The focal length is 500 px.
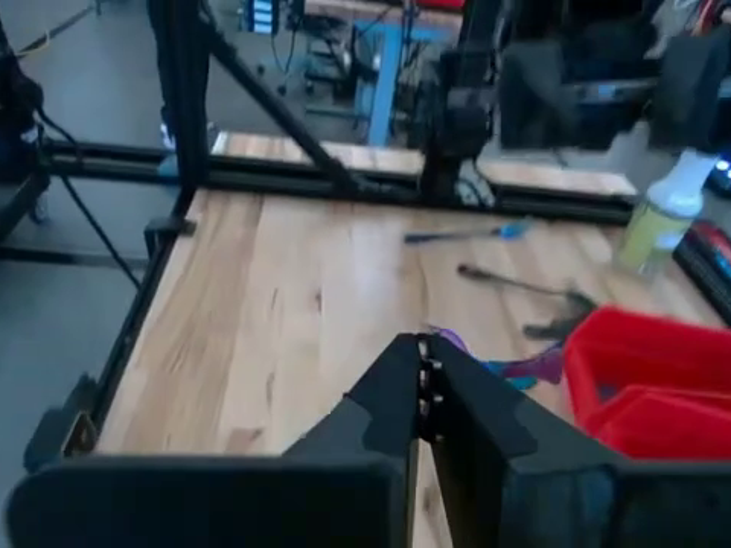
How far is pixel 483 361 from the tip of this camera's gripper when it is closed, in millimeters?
452

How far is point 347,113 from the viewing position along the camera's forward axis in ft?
10.569

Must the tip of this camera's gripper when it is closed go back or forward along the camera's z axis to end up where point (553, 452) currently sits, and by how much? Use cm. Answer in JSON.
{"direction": "back", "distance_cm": 5.0}

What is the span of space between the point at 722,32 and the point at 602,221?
1.891 feet

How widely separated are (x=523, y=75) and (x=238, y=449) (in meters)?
0.362

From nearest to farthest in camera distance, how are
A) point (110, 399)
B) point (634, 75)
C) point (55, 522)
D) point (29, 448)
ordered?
point (55, 522) < point (634, 75) < point (29, 448) < point (110, 399)

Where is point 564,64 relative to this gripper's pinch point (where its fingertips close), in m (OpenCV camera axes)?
(0.098, -0.135, 0.162)

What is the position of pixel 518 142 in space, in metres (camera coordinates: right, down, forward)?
(0.091, -0.078, 0.290)

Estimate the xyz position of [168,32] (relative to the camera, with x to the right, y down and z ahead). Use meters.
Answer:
(-0.228, -0.279, 0.572)

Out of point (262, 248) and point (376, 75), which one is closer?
point (262, 248)

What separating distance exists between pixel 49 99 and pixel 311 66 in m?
1.614

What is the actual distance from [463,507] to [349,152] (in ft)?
2.595

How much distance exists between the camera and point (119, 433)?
422 mm

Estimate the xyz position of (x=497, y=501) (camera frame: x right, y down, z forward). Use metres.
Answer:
(0.017, 0.029, 0.062)

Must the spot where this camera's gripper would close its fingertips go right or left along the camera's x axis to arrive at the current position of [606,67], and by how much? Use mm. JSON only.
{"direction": "right", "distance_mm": 123}

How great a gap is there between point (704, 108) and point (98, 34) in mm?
4327

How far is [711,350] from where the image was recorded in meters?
0.478

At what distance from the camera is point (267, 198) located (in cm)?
71.3

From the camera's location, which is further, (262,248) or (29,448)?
(262,248)

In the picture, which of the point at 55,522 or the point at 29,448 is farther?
the point at 29,448

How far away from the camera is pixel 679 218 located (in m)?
0.621

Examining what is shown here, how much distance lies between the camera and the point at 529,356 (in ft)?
1.809

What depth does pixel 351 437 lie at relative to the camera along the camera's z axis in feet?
0.204

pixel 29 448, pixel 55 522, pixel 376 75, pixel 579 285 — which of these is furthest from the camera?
pixel 376 75

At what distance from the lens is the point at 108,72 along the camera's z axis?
316.0cm

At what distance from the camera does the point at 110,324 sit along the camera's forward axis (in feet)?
5.500

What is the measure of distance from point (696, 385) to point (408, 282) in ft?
1.078
